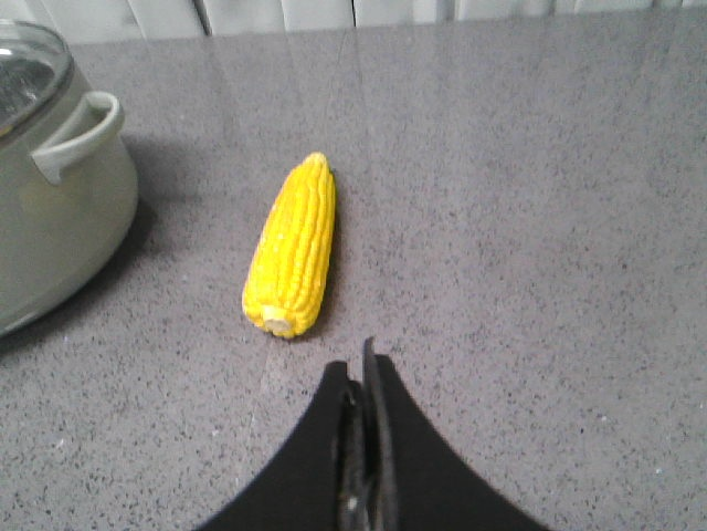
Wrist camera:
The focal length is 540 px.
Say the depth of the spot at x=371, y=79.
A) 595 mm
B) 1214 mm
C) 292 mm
A) 595 mm

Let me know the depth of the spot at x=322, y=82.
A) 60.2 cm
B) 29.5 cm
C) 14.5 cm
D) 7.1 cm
A) 60.2 cm

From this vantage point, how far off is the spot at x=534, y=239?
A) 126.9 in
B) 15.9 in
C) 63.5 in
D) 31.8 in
B) 15.9 in

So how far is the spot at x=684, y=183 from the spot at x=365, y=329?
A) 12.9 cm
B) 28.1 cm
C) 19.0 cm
B) 28.1 cm

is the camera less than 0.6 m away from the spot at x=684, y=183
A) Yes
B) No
A) Yes

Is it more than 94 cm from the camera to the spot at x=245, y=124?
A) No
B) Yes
A) No

